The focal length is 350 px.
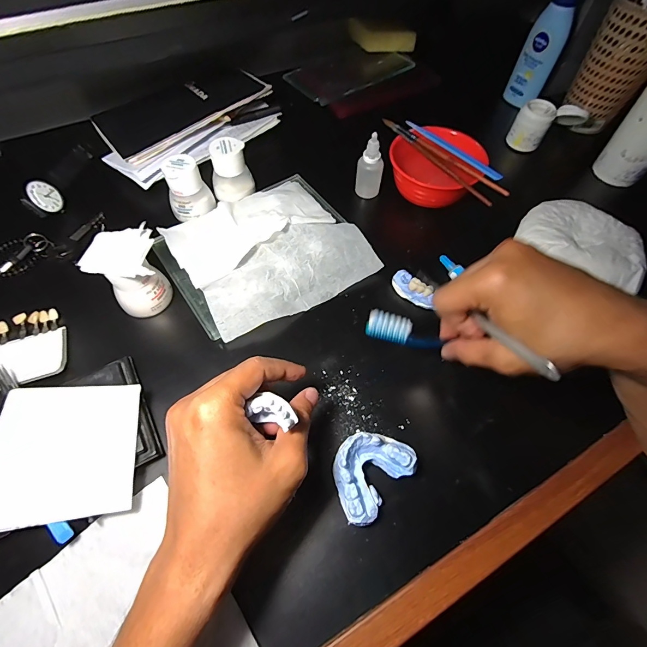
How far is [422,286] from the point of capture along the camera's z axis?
0.346 meters

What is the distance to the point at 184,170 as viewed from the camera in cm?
36.9

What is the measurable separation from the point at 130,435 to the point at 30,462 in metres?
0.072

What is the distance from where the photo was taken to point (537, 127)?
45.7 cm

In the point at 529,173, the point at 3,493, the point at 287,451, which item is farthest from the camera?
the point at 529,173

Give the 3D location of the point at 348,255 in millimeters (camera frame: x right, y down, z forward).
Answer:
(27, -73, 374)

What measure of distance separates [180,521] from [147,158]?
1.317ft

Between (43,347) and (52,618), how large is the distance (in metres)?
0.210

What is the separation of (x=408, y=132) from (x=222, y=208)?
239 millimetres

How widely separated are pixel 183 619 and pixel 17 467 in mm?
183

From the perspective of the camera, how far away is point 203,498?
187 millimetres

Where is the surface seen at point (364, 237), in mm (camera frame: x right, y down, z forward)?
(44, -93, 377)

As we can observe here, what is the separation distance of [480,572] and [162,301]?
350 millimetres

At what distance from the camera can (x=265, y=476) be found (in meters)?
0.199

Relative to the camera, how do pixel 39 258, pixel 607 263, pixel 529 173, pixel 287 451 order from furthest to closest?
pixel 529 173 > pixel 39 258 > pixel 607 263 > pixel 287 451

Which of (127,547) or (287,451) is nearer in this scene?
(287,451)

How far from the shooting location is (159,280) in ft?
1.107

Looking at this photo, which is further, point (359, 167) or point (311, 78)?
point (311, 78)

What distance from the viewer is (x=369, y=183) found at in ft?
1.409

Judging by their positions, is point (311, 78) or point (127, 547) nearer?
point (127, 547)

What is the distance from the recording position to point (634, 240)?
1.182ft

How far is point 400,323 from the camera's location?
300 millimetres

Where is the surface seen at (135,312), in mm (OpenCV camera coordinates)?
(-185, -10, 341)
